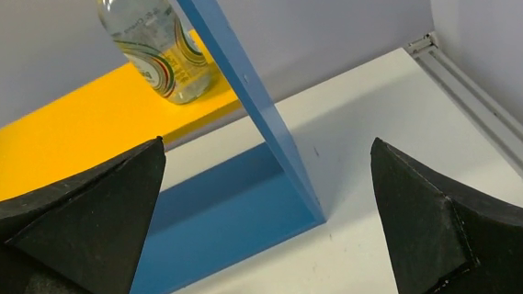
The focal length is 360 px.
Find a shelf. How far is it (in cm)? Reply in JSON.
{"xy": [60, 139], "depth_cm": 44.3}
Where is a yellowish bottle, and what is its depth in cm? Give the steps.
Pixel: (152, 33)
Opposite edges: (115, 43), (169, 3)
Apparent size = sqrt((169 - 115)**2 + (43 - 3)**2) = 67 px
True size ~ 6.3 cm
Distance = focal length * true size / apparent size = 360 * 6.3 / 67 = 33.9 cm
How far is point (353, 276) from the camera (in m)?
0.469
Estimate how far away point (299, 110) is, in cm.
72.1
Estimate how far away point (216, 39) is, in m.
0.319
